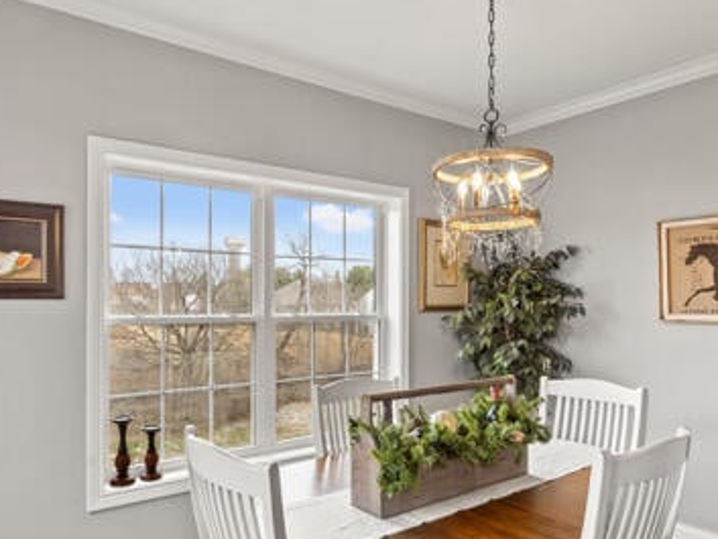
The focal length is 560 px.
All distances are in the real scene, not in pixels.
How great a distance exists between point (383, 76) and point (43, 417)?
256cm

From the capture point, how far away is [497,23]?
9.20ft

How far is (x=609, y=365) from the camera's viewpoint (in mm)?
3584

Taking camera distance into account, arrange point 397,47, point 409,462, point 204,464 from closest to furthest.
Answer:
1. point 204,464
2. point 409,462
3. point 397,47

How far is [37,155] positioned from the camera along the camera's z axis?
2.46 meters

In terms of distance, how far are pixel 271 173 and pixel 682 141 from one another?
2370mm

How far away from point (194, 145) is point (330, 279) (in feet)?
3.84

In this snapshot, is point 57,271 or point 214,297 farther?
point 214,297

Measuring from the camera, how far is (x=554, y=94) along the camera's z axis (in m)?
3.70

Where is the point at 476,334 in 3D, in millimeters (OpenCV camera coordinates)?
(804, 454, 3819)

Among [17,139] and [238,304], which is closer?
[17,139]

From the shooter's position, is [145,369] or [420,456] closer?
[420,456]

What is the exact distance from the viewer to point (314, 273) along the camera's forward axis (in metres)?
3.50

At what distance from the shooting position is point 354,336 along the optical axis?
3.67 m

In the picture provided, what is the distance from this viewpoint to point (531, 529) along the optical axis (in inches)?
60.4

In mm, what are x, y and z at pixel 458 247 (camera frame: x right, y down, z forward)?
(367, -77, 2093)

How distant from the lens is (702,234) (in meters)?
3.19

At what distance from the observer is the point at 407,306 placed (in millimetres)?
3762

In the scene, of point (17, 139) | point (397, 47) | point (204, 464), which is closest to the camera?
point (204, 464)

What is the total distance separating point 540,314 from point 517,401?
1.72m

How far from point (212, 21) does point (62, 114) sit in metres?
0.83

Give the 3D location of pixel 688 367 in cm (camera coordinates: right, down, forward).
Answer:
(190, 57, 323)

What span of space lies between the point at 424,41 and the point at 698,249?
1910mm
